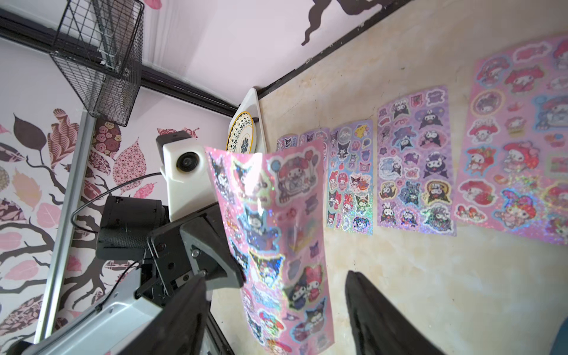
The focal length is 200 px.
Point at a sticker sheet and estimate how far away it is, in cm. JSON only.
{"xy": [511, 196], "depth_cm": 18.6}
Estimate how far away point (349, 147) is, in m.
0.339
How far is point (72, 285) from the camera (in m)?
0.566
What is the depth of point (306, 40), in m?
0.455
